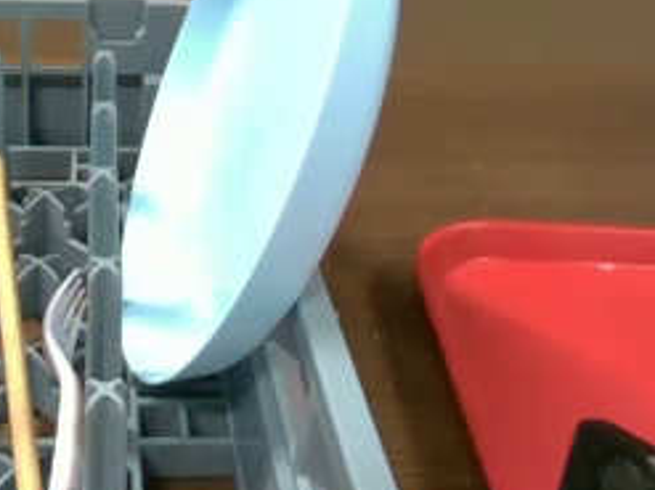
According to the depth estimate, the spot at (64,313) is 300 mm from the camera.
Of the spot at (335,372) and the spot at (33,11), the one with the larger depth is the spot at (33,11).
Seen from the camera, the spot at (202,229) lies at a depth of 338 mm.
